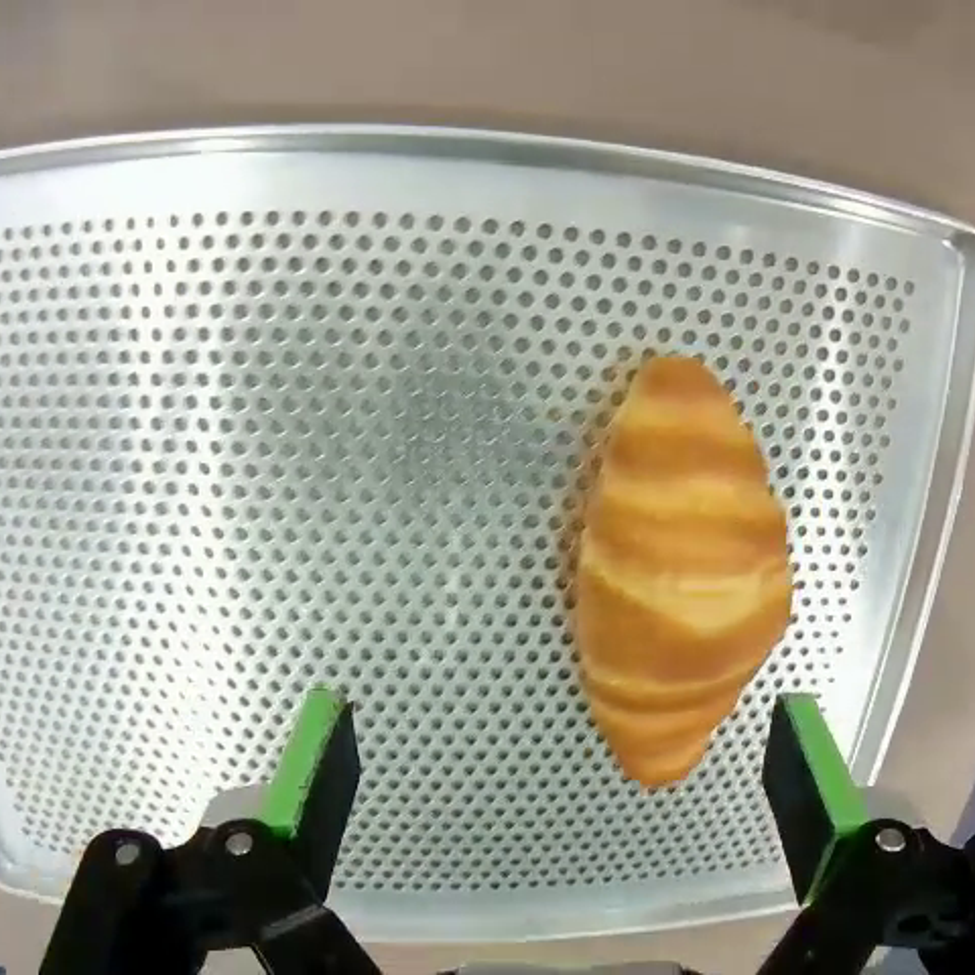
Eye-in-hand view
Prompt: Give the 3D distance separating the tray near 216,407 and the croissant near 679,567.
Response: about 149 mm

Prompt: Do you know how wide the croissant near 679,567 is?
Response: about 66 mm

